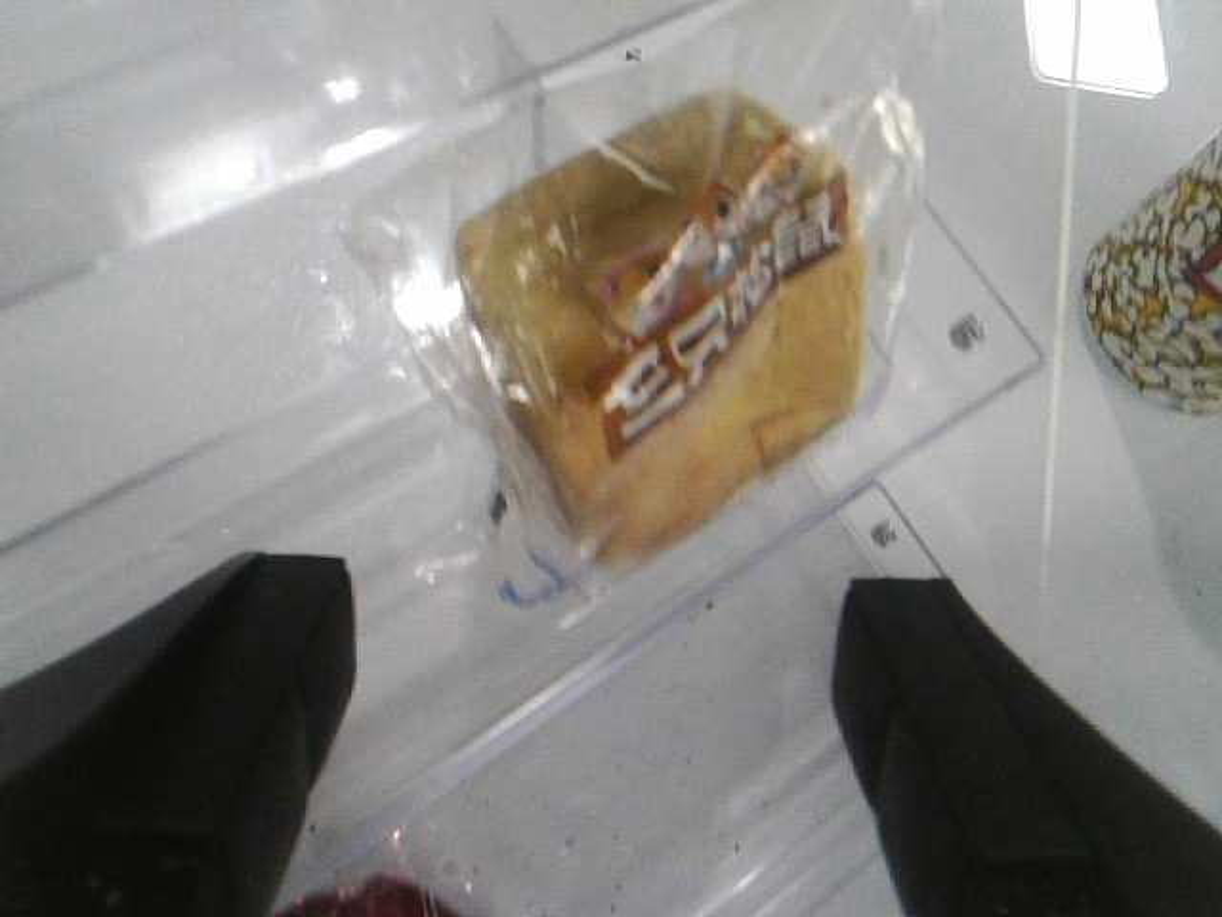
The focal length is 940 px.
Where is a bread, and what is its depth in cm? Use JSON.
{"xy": [669, 287], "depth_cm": 15.5}
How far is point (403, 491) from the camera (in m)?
0.31
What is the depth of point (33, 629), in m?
0.28
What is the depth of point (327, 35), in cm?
35.8
